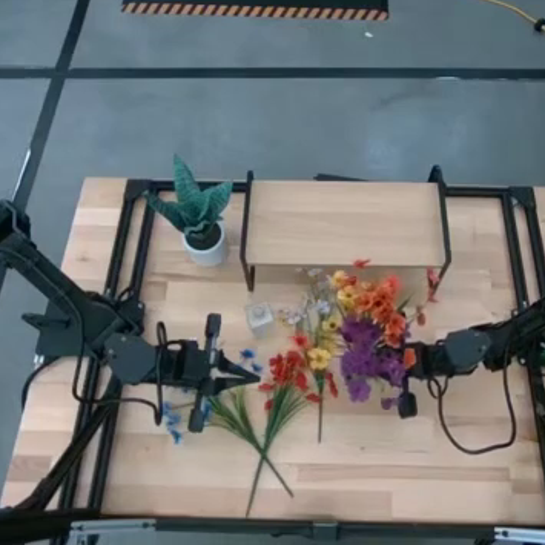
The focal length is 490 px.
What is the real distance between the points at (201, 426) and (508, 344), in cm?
50.8
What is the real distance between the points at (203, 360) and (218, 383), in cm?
6.3
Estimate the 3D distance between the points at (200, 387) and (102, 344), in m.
0.160
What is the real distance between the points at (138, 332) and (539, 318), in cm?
60.8
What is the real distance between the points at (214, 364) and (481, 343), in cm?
42.3
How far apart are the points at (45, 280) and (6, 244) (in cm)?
7.1
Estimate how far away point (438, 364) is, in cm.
84.2
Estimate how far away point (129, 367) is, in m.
0.661
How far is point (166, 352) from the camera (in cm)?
75.3
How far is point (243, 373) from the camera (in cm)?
77.1
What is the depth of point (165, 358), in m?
0.743
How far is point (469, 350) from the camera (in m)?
0.773
